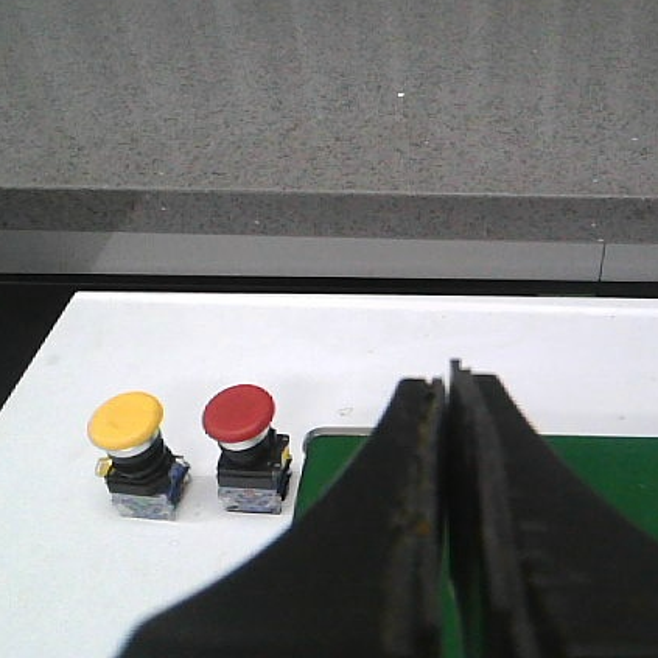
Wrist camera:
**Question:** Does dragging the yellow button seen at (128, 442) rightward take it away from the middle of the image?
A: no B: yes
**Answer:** A

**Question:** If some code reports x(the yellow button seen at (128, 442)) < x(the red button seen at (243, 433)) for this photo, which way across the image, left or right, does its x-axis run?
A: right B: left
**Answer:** A

